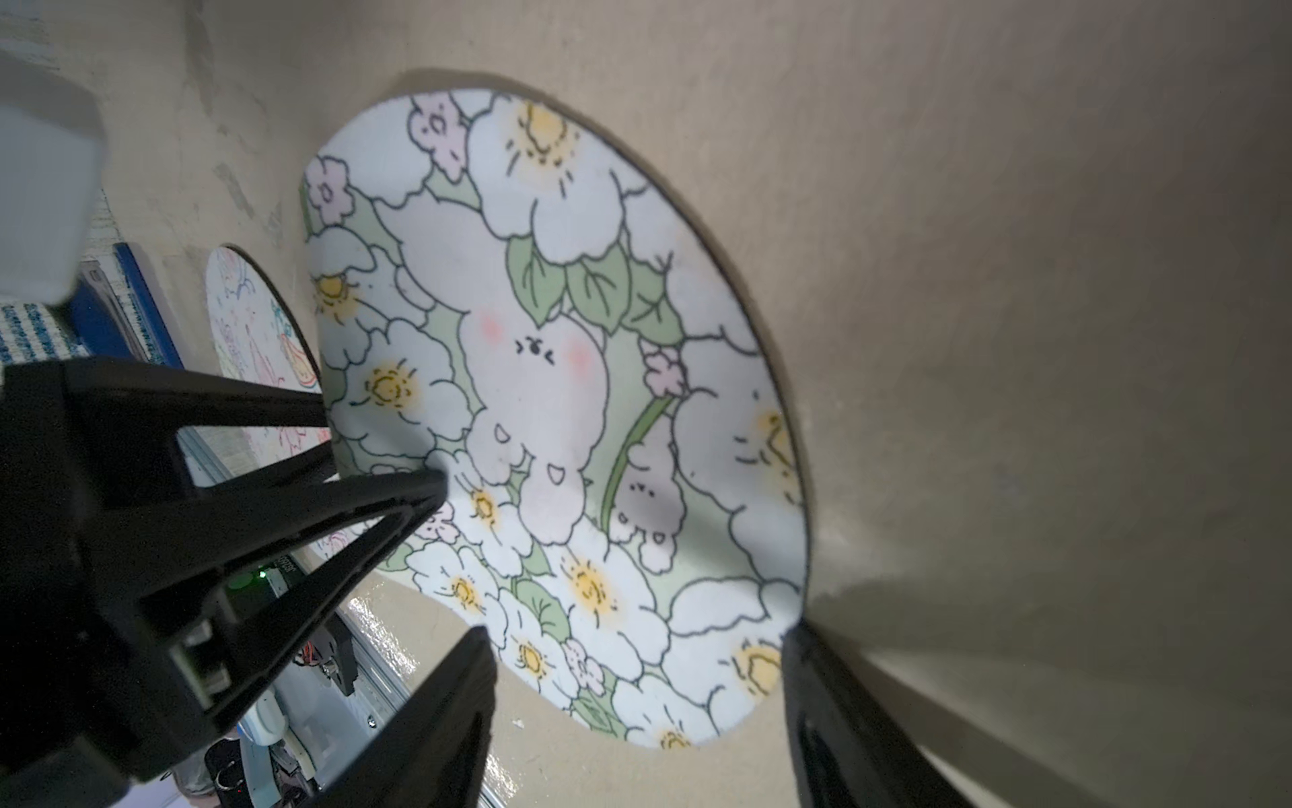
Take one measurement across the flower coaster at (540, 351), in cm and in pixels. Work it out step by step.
Actual size ≈ 17.4 cm
Edges: (413, 95), (696, 743)
Apparent size = √((696 - 413)² + (743 - 95)²) = 707 px
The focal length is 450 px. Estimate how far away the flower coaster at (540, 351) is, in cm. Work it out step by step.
Depth = focal length × actual size / apparent size = 450 × 17.4 / 707 = 11.1 cm
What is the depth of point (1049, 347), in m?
0.059
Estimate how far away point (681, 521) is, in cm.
10.5
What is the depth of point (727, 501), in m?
0.096
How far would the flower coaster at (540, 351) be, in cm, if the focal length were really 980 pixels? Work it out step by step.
Depth = focal length × actual size / apparent size = 980 × 17.4 / 707 = 24.1 cm
